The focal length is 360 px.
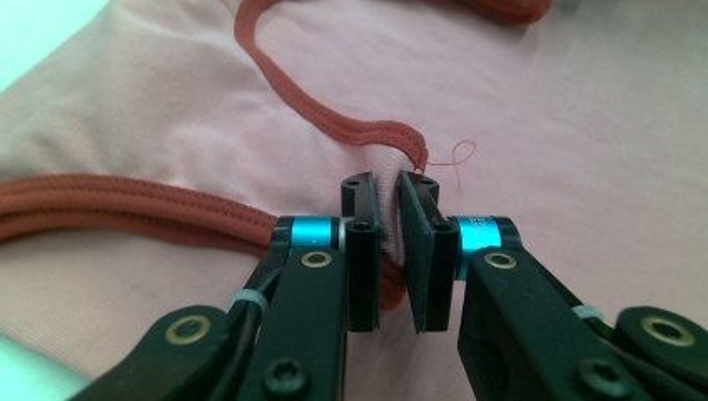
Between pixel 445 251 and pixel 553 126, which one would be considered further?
pixel 553 126

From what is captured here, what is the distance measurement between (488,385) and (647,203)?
12.0 centimetres

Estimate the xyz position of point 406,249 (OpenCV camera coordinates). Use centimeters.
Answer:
(1.3, 1.3, 9.4)

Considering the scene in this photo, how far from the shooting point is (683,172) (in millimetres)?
152

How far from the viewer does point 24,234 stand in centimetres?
10.0

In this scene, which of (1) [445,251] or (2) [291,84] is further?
(2) [291,84]

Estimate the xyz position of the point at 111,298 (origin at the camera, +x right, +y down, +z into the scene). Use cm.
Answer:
(-6.1, 2.4, 9.0)

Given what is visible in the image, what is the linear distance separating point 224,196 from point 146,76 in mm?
42

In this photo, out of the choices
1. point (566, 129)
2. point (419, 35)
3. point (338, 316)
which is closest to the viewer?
point (338, 316)

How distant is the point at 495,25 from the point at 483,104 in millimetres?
63

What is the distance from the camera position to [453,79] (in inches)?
6.52

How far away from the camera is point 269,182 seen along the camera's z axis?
10.6 centimetres

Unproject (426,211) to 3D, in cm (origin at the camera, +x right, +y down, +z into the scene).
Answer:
(1.7, 0.2, 8.3)

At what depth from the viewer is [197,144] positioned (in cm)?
10.4

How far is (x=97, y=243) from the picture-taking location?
9.5cm

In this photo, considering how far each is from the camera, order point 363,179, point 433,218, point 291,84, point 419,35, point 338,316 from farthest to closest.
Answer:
point 419,35, point 291,84, point 363,179, point 433,218, point 338,316

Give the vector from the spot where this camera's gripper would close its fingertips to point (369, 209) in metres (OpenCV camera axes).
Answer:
(-0.006, -0.005, -0.028)

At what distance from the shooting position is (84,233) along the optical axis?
96mm

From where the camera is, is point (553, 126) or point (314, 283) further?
point (553, 126)

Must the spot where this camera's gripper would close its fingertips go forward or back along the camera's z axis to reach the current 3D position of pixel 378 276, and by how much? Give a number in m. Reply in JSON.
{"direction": "back", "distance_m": 0.033}

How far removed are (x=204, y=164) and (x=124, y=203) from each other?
0.072 feet

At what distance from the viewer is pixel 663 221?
0.14m

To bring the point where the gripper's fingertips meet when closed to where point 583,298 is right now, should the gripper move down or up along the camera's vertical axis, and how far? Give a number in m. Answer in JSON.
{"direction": "down", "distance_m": 0.024}

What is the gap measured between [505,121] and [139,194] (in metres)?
0.14

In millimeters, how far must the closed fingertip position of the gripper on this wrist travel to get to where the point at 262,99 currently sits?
61

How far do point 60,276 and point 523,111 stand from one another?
0.18 m

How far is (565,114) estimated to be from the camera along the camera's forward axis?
162mm
